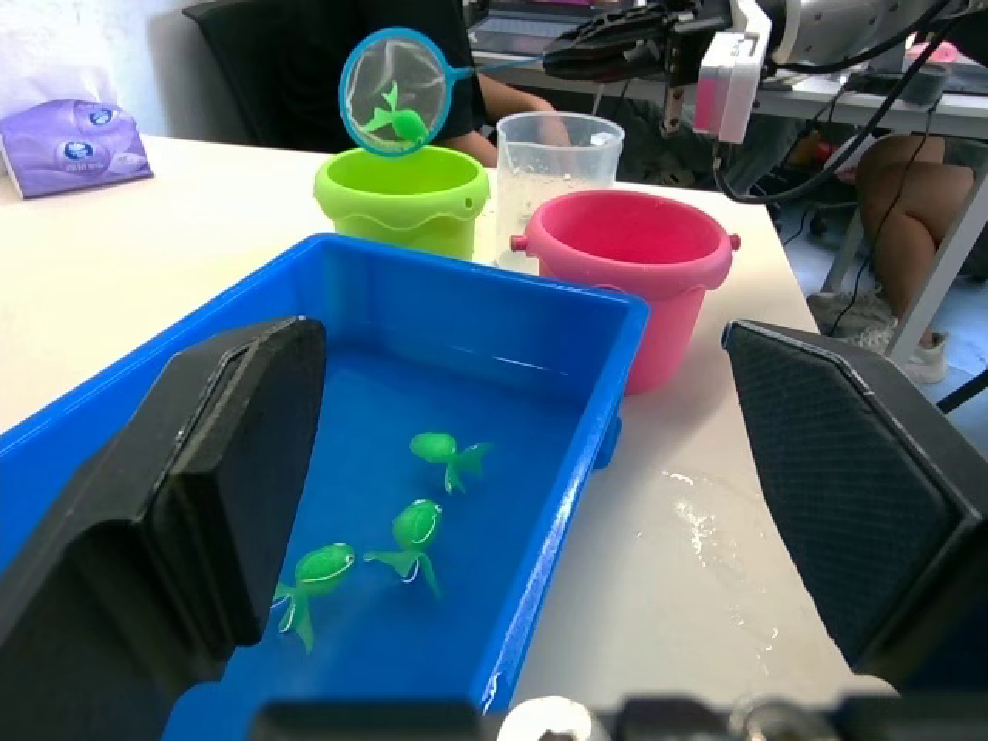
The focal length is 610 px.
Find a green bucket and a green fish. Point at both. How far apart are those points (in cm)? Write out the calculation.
Green bucket: pixel (417, 201), depth ≈ 35.6 cm
Green fish: pixel (320, 570), depth ≈ 22.8 cm
Difference across the image ≈ 17.6 cm
Depth difference = 35.6 - 22.8 = 12.8 cm
Distance = sqrt(difference across the image^2 + depth difference^2) = sqrt(17.6^2 + 12.8^2) = 21.8 cm
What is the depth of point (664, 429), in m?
0.33
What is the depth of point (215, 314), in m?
0.27
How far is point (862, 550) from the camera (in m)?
0.07
